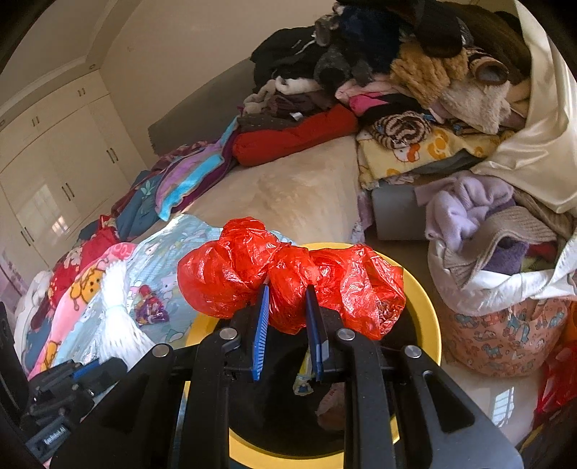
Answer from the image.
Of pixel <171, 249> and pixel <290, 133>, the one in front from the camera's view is pixel <171, 249>.
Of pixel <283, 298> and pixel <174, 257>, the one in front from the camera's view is pixel <283, 298>.
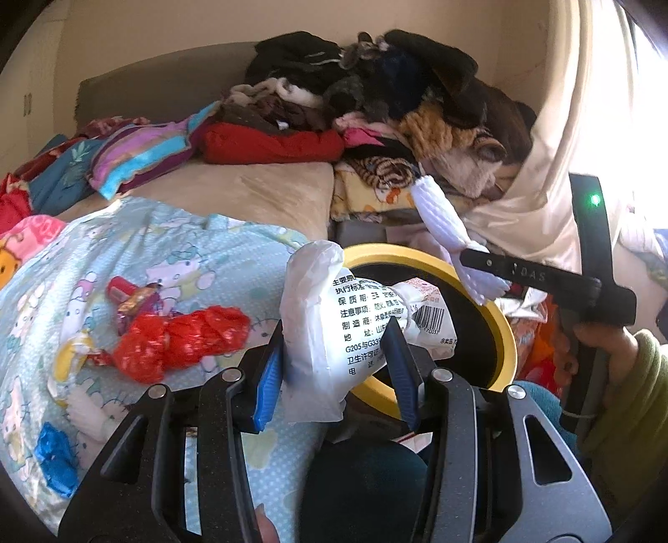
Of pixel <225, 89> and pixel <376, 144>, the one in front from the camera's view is pixel <376, 144>.
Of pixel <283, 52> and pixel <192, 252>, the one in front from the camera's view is pixel <192, 252>.
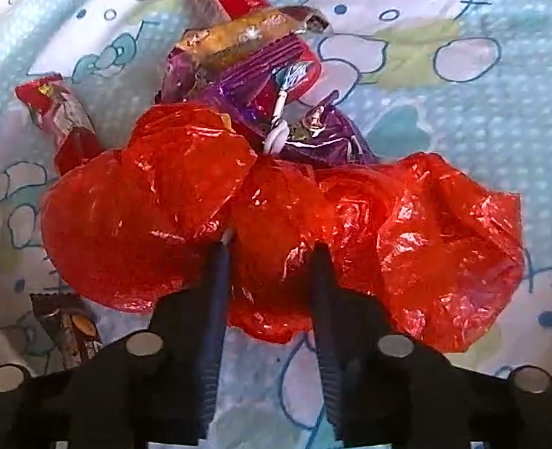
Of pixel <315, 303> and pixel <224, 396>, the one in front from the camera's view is pixel <315, 303>.
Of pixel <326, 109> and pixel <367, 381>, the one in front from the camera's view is pixel <367, 381>.
